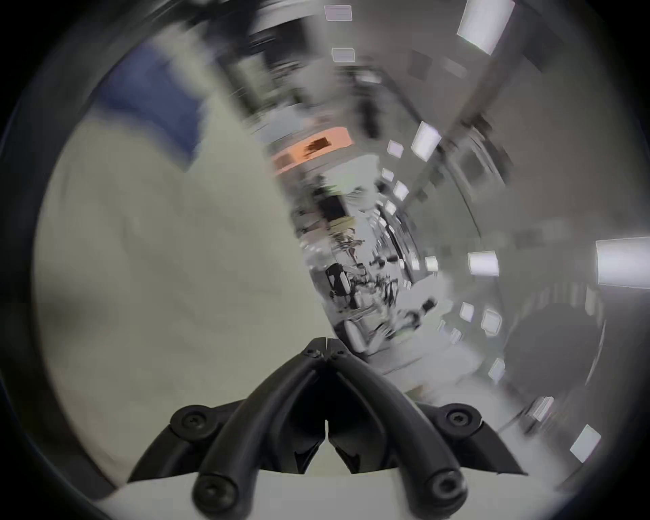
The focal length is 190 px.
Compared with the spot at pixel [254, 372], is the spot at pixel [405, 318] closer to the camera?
No

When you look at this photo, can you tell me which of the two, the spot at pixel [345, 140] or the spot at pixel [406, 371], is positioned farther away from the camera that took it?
The spot at pixel [345, 140]

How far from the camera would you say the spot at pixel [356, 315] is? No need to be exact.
Around 4.9 m

